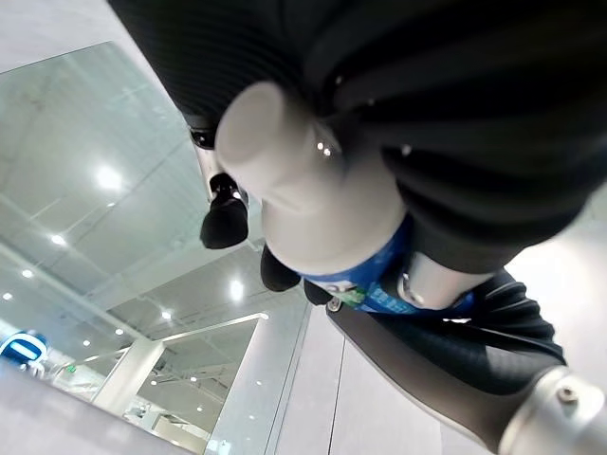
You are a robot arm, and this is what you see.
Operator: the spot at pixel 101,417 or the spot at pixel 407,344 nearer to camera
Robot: The spot at pixel 407,344
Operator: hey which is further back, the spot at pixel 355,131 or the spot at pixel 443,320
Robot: The spot at pixel 443,320
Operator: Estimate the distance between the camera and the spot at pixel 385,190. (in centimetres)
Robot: 8.1 centimeters
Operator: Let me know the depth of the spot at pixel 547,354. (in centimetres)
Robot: 11.9 centimeters
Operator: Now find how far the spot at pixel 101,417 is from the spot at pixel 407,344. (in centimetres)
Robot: 50.6 centimeters
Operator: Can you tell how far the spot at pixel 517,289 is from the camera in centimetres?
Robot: 13.4 centimeters
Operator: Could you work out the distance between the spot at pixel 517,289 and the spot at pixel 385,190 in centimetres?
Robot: 9.6 centimeters
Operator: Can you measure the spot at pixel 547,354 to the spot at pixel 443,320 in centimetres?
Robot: 3.9 centimeters
